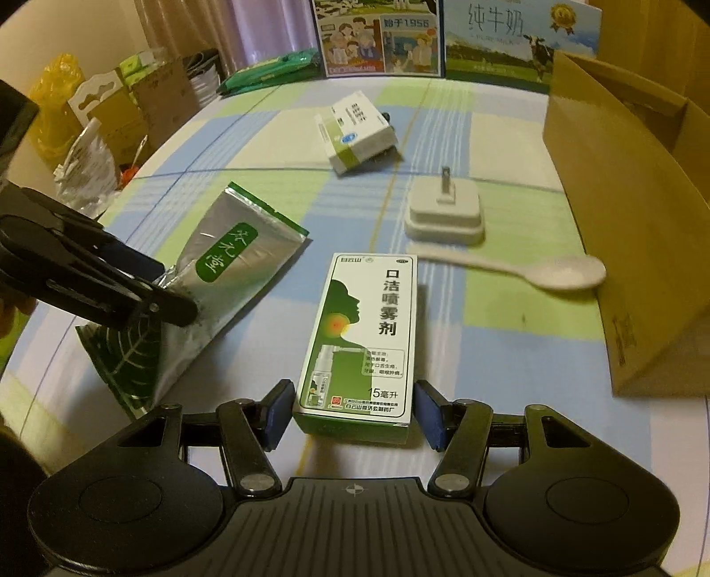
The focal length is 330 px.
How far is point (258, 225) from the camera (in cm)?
23.3
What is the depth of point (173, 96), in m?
0.983
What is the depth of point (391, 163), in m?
0.328
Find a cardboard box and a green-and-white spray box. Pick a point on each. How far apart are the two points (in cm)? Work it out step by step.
Cardboard box: at (356, 133), depth ≈ 30.7 cm
Green-and-white spray box: at (356, 381), depth ≈ 13.7 cm
Difference across the image ≈ 20.8 cm
Depth difference = 30.7 − 13.7 = 17.0 cm
Total distance = √(difference across the image² + depth difference²) = √(20.8² + 17.0²) = 26.9 cm
